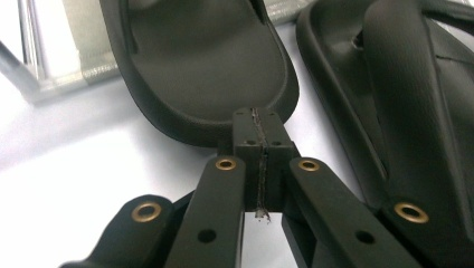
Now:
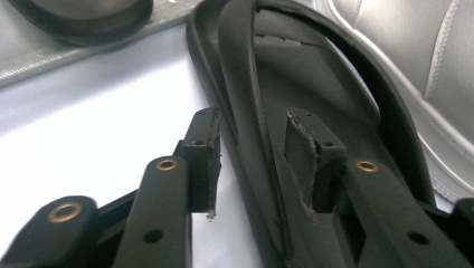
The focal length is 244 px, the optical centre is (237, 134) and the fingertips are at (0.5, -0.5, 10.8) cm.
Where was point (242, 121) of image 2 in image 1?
[399, 158]
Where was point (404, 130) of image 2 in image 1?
out of view
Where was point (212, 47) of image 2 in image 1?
[332, 54]
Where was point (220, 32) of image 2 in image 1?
[367, 39]
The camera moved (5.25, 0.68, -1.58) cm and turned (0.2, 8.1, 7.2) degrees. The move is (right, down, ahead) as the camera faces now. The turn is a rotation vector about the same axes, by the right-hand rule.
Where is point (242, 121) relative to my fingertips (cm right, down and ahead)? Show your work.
Same point in image 1: (399, 158)
Lens distortion: small
Without the rotation = (399, 158) rotated by (-0.2, -8.1, -7.2) degrees = (355, 140)
Parallax in x = 355 − 242 = 113 px
Pixels from centre = 355 − 237 = 118 px
Depth = (focal length × move right − pixels from centre × move ahead) ÷ parallax = (244 × 5.25 − 118 × (-1.58)) ÷ 113 = (1281 − (-186.44)) ÷ 113 = 1467.44 ÷ 113 = 13.0 cm
Right of the camera = (x − centre x) × depth ÷ focal length = (242 − 237) × 13.0 ÷ 244 = 0.3 cm
Down from the camera = (y − centre y) × depth ÷ focal length = (121 − 134) × 13.0 ÷ 244 = -0.7 cm
From the fingertips = (right, down, depth) − fingertips = (0.3, -0.7, 13.0) − (0.5, -0.5, 10.8) = (-0.2, -0.2, 2.2) cm
Between the fingers? no
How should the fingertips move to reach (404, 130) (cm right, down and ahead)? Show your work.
Same point in image 1: out of view, so can't triangulate
Depth ≈ 14.1 cm
Right of the camera ≈ 9.8 cm
Down from the camera ≈ -0.2 cm
From the fingertips = (right, down, depth) − fingertips = (9.8, -0.2, 14.1) − (0.5, -0.5, 10.8) = (9.3, 0.3, 3.3) cm
Between the fingers? no
